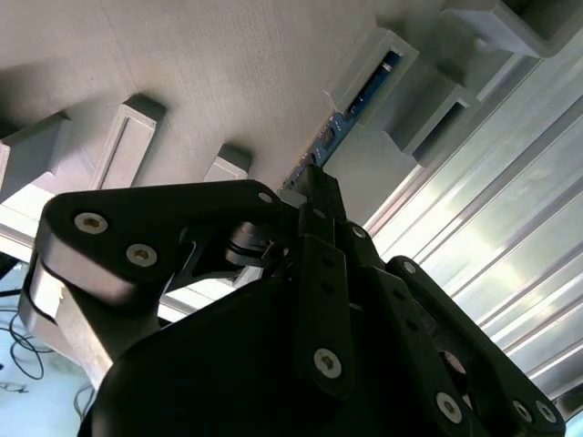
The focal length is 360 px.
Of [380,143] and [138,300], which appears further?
[380,143]

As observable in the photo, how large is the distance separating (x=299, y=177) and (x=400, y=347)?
0.102m

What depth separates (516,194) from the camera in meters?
0.202

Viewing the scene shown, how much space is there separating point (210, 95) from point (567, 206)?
207 mm

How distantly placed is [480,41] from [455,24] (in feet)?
0.046

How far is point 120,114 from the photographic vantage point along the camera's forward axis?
6.28 inches

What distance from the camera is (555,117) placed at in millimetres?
180

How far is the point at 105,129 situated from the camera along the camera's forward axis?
17.6 centimetres

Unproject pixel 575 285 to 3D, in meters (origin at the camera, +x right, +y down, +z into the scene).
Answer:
(0.190, 0.047, 0.238)

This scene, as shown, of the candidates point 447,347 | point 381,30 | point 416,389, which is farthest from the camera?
point 381,30

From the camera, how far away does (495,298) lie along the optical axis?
244mm

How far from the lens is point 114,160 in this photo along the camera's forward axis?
174 mm

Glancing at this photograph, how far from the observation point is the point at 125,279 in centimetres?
7.1

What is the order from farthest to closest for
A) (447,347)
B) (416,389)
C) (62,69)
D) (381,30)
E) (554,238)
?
1. (554,238)
2. (62,69)
3. (381,30)
4. (447,347)
5. (416,389)

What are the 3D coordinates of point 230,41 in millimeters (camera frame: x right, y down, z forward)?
(-26, -76, 156)

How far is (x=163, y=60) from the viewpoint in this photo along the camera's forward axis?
160 millimetres

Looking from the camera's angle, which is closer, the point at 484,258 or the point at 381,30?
the point at 381,30

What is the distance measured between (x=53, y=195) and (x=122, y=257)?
164 mm

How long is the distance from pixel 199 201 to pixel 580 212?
0.733ft

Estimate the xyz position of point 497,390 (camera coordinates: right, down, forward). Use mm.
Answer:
(50, 42, 86)

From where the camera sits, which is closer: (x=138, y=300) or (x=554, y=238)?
(x=138, y=300)

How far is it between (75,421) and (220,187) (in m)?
1.950

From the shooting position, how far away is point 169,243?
0.082 metres
